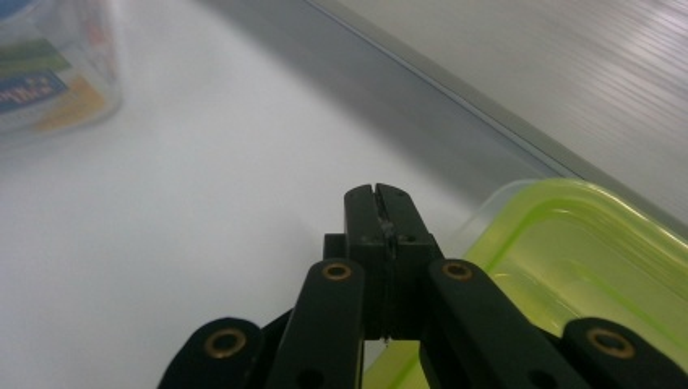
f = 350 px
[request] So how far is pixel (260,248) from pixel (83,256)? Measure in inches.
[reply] 3.0 inches
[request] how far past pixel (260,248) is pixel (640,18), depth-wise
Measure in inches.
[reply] 1.4 inches
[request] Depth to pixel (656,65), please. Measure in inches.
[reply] 6.8 inches
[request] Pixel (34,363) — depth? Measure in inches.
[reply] 5.2 inches
